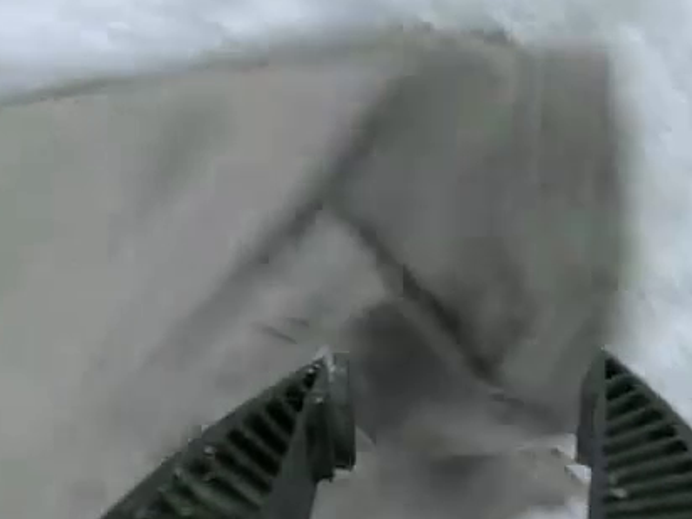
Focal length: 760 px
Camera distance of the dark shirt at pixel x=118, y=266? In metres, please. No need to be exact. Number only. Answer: 0.20
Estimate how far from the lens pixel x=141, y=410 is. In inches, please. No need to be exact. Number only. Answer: 8
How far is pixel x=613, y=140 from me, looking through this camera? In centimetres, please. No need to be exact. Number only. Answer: 22
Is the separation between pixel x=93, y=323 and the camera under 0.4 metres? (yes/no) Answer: yes
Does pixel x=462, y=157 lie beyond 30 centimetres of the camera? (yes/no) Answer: no
